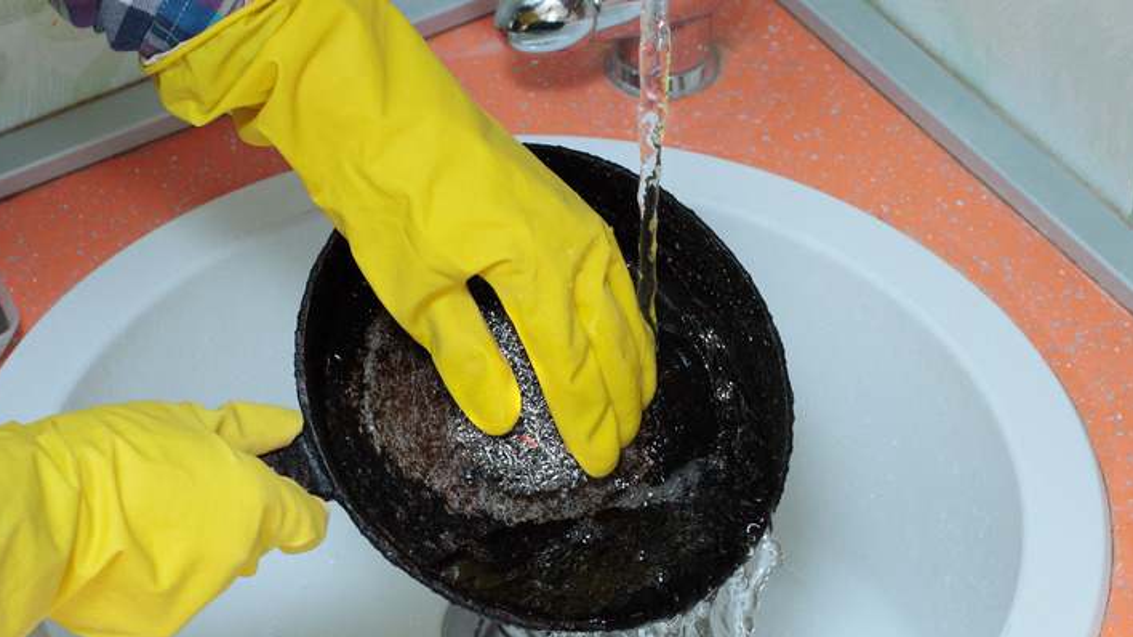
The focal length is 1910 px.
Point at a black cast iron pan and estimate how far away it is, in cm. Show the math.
Pixel: (551, 501)
Edges: (272, 463), (791, 434)
Apparent span = sqrt((791 - 272)**2 + (463 - 434)**2) = 520 px
True span ~ 25.0 cm
Depth = focal length * true span / apparent span = 1910 * 25.0 / 520 = 91.8 cm
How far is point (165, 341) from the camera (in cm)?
105.2
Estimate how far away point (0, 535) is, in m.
0.733
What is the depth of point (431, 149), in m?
0.877
